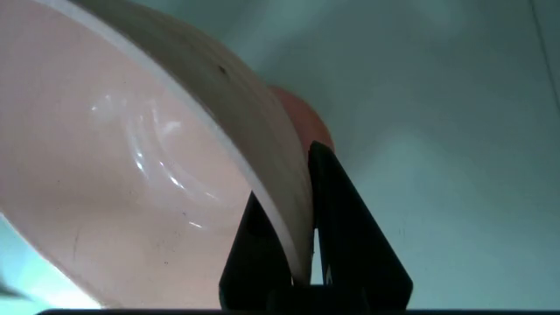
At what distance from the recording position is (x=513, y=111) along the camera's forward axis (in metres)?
0.19

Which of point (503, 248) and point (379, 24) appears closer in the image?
point (503, 248)

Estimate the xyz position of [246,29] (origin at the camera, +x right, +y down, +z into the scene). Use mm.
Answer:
(-33, -128, 284)

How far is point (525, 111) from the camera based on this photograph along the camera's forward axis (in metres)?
0.19

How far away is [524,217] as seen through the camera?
0.543ft

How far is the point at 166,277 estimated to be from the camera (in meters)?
0.16

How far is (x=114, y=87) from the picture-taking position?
14.7cm

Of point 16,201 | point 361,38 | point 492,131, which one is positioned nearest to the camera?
point 16,201

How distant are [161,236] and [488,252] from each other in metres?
0.19

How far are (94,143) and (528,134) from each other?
26.5 cm

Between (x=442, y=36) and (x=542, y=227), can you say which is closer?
(x=542, y=227)

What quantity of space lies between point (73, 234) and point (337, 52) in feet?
0.76

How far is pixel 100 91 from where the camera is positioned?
0.481 feet

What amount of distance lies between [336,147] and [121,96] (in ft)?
0.47

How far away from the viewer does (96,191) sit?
16.2cm

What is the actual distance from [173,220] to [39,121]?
3.32 inches

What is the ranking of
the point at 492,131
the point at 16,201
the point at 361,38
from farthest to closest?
the point at 361,38, the point at 492,131, the point at 16,201

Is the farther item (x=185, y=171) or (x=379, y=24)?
(x=379, y=24)

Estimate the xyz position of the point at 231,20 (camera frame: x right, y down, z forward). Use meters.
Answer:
(-0.050, -0.143, 0.295)

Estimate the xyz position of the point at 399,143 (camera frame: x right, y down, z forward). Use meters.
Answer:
(0.083, -0.010, 0.199)

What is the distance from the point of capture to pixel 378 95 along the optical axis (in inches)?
8.72

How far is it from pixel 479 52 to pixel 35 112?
0.29m

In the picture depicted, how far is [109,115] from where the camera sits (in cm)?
15.5
